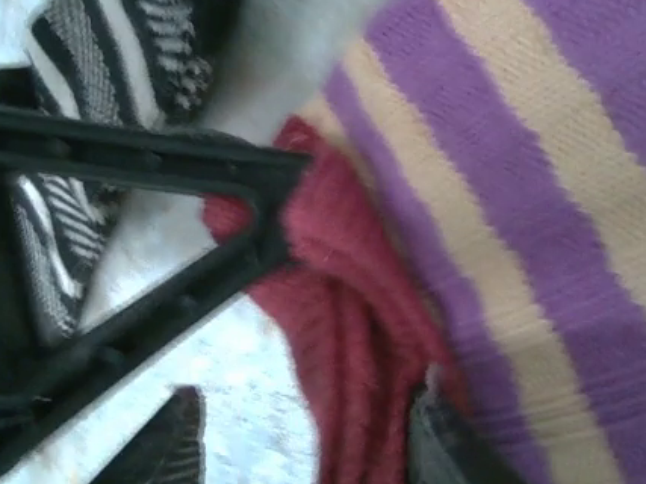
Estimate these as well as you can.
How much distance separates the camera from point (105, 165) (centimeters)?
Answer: 9.8 centimetres.
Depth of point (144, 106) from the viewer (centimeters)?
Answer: 16.0 centimetres.
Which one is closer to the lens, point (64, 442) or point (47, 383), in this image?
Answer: Point (47, 383).
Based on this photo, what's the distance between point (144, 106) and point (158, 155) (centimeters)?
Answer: 6.6 centimetres.
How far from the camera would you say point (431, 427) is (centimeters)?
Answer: 7.9 centimetres.
